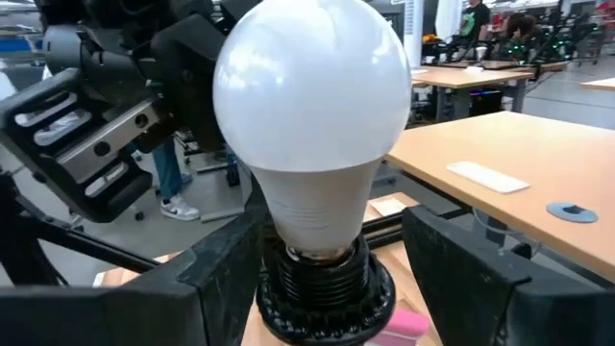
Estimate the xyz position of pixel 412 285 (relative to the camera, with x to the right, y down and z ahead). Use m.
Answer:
(0.187, 0.204, 0.547)

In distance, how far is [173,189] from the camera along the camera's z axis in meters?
2.30

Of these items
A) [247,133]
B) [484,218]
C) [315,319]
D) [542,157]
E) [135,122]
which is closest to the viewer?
[247,133]

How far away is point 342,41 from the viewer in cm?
7.5

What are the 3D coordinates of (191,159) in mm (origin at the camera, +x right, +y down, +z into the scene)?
(-1137, -105, 3096)

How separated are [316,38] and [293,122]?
21mm

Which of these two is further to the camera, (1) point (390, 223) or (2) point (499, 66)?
(2) point (499, 66)

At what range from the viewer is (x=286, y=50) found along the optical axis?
0.245 feet

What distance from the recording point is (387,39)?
8.0 centimetres

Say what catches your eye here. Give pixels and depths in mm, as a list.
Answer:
- black socket (322, 279): 111 mm

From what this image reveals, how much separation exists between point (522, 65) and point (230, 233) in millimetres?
3326

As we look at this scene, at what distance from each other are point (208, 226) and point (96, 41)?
2.02 meters

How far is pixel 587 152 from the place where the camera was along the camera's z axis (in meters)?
0.85

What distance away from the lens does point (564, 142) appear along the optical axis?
929 mm

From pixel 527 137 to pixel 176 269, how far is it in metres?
1.19

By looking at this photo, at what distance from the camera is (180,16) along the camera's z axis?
0.14m

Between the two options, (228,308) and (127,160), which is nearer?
(228,308)

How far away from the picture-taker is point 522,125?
1123 millimetres
